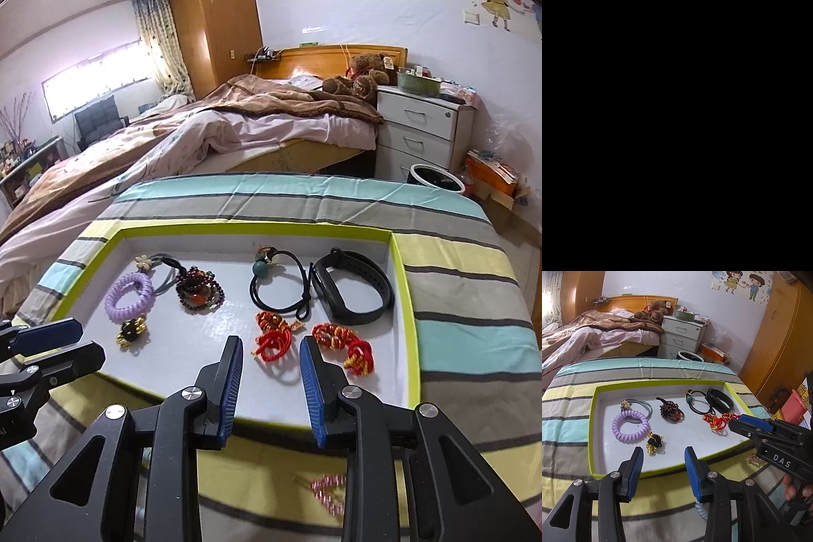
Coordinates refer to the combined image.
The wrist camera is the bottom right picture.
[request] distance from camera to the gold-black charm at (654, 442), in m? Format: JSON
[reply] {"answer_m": 0.159}
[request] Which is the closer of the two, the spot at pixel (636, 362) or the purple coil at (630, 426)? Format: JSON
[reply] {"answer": "purple coil at (630, 426)"}
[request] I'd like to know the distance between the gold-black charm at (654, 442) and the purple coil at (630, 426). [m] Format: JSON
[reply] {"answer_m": 0.050}
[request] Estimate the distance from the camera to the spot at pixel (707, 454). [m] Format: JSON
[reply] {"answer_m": 0.181}
